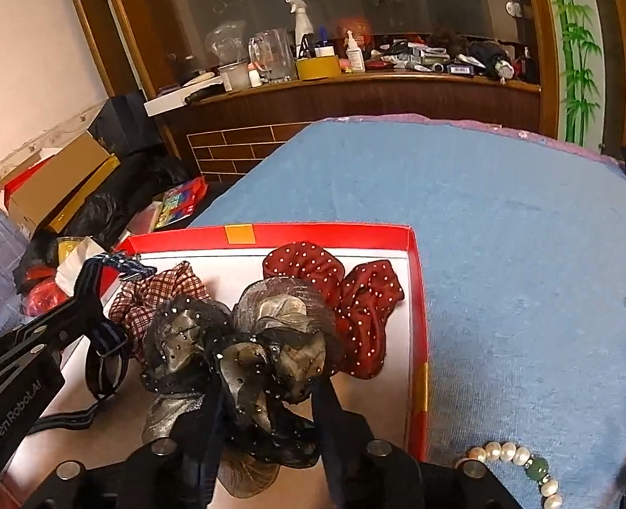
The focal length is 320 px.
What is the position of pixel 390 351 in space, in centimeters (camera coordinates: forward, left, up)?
(17.9, -4.7, -5.5)

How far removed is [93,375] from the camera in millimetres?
141

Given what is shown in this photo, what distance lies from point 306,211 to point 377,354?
0.20m

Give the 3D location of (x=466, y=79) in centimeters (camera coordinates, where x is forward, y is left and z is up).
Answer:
(58.7, -35.2, 40.1)

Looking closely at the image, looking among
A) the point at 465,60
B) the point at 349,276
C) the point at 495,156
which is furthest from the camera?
the point at 465,60

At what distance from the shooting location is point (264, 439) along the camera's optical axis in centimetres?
9.1

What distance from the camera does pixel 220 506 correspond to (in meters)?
0.12

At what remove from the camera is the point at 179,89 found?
911 millimetres

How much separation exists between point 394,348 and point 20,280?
42.51 inches

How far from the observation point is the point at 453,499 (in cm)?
5.6

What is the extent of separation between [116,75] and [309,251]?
55.46 inches

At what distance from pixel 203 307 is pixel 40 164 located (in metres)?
1.25

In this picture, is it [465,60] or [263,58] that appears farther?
[263,58]

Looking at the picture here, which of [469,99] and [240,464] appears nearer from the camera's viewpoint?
[240,464]

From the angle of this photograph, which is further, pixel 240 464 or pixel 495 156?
pixel 495 156

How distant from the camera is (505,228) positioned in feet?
0.88

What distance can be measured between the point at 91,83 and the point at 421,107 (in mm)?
1487

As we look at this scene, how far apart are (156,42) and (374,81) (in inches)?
34.21

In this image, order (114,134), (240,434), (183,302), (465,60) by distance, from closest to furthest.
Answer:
(240,434) → (183,302) → (465,60) → (114,134)

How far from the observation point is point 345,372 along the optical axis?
16.6 centimetres

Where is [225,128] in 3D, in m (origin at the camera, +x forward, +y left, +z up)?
(0.942, 0.262, 0.407)

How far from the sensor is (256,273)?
0.25m

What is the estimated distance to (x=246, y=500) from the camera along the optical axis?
12.1 centimetres
